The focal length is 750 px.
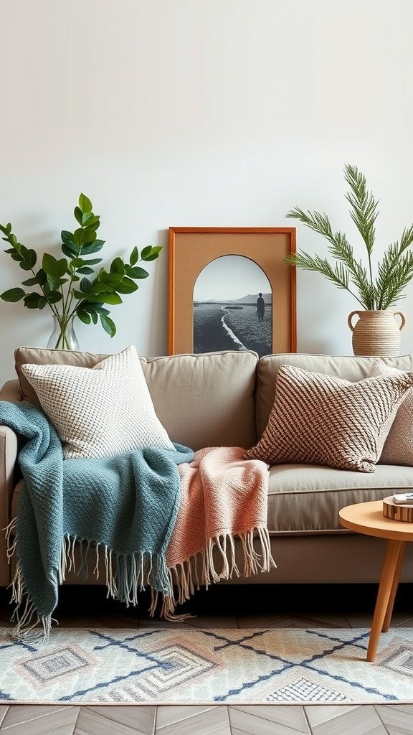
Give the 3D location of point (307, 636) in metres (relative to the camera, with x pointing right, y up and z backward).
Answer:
(0.30, -0.78, -2.18)

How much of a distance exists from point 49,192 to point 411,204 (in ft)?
6.10

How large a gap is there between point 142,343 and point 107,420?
4.25ft

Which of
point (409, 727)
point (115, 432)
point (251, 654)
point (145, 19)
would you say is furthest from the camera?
point (145, 19)

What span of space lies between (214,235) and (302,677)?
7.91 ft

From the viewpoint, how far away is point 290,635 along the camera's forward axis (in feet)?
7.15

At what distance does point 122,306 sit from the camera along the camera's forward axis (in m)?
3.83

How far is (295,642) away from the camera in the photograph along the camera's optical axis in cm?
213

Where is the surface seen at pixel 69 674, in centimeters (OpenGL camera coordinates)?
(-35, -79, -192)

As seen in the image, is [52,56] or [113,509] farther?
[52,56]

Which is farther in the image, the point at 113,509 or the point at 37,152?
the point at 37,152

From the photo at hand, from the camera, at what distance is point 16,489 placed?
2297mm

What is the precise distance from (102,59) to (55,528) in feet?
8.56

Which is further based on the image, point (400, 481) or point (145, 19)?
point (145, 19)

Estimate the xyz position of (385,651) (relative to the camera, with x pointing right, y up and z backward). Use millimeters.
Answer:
(493, -781, -2062)

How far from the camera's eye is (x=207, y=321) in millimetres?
3805

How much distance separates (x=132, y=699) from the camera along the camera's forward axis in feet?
5.86

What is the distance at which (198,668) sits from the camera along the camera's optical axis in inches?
76.7

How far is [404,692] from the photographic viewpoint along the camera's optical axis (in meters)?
1.82

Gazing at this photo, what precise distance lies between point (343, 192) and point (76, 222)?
138 centimetres

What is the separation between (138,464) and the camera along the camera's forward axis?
2.32 meters

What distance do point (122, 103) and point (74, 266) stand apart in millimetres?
918

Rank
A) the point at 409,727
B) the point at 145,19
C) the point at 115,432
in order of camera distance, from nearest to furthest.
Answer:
the point at 409,727 → the point at 115,432 → the point at 145,19
